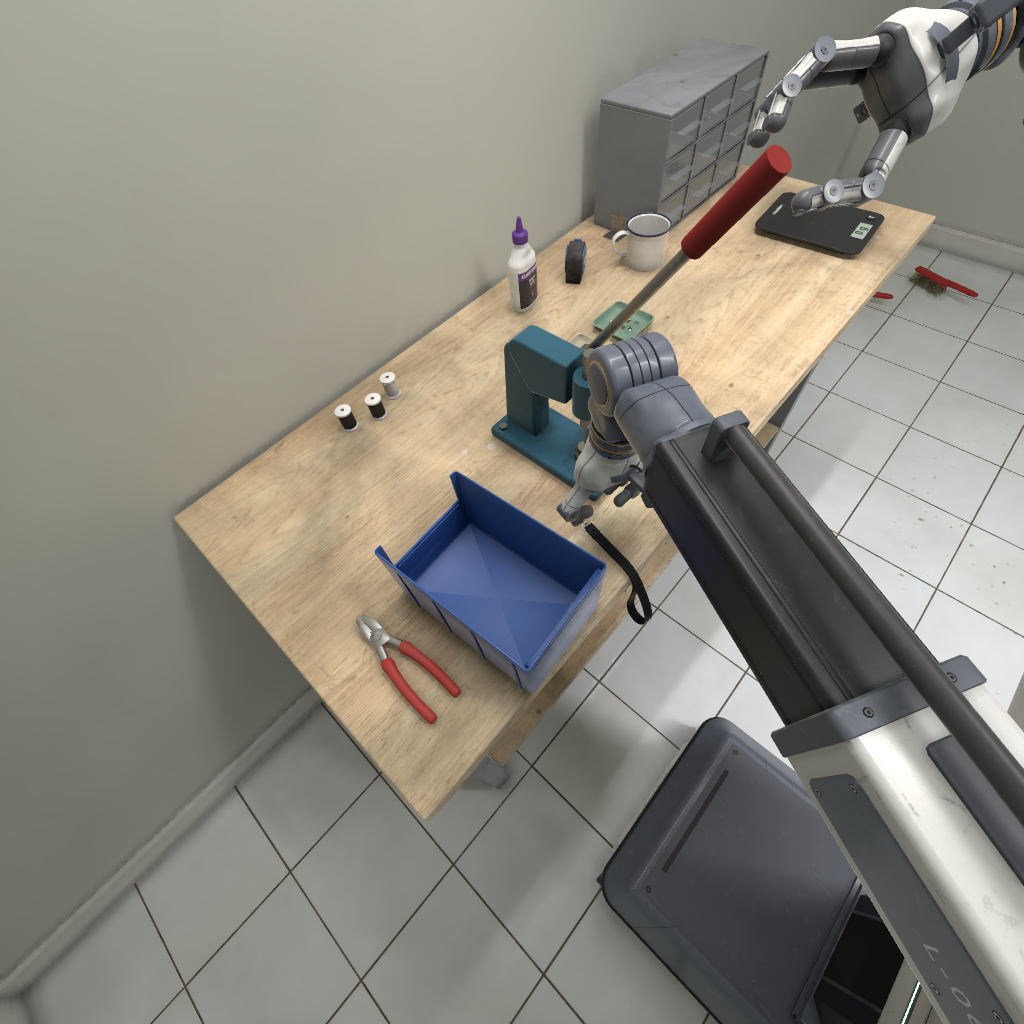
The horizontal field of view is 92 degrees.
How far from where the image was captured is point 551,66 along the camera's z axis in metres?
0.89

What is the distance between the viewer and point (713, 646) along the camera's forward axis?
1481 millimetres

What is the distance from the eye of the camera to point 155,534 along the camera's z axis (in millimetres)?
811

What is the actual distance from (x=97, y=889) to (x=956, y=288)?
361.1cm

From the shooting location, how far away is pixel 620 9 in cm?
92.9

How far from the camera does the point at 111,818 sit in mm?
1105

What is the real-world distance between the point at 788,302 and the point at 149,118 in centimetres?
101.8

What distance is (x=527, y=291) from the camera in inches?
38.03

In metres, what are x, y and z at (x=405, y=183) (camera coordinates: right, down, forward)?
(-0.173, -0.532, 0.800)

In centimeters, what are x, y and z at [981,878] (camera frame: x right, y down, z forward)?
(20.8, 16.2, 21.9)

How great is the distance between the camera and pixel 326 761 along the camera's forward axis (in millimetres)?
1403

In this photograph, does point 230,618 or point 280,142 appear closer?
point 280,142

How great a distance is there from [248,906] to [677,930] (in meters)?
1.04

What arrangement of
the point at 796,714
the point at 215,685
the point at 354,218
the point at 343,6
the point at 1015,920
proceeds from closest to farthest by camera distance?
the point at 1015,920
the point at 796,714
the point at 343,6
the point at 354,218
the point at 215,685

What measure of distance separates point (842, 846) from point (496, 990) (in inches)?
48.61

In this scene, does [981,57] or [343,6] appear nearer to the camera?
[981,57]

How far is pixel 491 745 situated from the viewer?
595 millimetres

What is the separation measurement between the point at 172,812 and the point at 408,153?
5.194 feet

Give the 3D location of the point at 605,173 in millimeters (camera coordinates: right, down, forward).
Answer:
(199, -721, 1052)

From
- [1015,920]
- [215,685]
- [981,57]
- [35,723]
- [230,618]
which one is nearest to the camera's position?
[1015,920]

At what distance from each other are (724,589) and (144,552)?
888 millimetres

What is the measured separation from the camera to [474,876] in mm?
1232

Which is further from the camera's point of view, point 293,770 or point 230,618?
point 293,770
